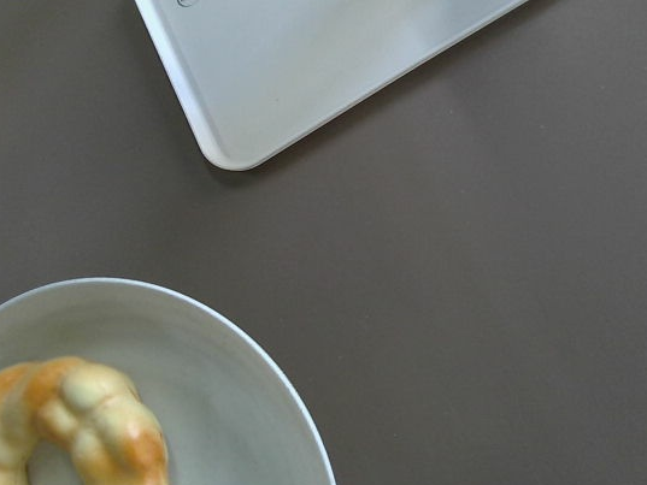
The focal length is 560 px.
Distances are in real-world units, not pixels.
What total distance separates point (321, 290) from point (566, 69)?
0.21 metres

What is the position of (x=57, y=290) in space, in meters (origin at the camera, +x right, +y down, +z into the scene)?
(-0.100, 0.018, 0.207)

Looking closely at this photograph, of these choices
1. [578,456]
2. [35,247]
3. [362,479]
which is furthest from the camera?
[35,247]

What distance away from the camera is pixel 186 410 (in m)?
0.21

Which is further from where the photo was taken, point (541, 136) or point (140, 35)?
point (140, 35)

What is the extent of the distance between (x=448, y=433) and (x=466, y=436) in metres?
0.01

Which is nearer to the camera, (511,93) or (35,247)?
(511,93)

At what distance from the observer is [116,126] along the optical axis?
45.4 cm

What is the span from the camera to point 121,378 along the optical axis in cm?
20.8

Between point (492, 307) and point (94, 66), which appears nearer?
point (492, 307)

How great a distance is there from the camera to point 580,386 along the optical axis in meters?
0.32

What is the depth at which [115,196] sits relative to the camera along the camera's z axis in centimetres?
44.3

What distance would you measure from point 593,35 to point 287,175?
0.714ft

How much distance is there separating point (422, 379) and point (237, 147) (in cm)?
21.2

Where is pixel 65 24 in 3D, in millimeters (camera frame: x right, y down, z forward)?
(-226, -192, 489)

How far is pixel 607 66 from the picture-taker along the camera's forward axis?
13.68 inches

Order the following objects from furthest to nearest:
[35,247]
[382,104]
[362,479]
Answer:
1. [35,247]
2. [382,104]
3. [362,479]

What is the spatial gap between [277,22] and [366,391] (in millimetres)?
278

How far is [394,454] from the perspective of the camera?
34.8 cm

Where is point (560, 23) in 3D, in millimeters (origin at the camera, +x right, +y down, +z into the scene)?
(152, -141, 360)

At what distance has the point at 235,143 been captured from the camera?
416mm

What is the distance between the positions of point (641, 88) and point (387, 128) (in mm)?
156

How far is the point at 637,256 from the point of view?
1.067 ft
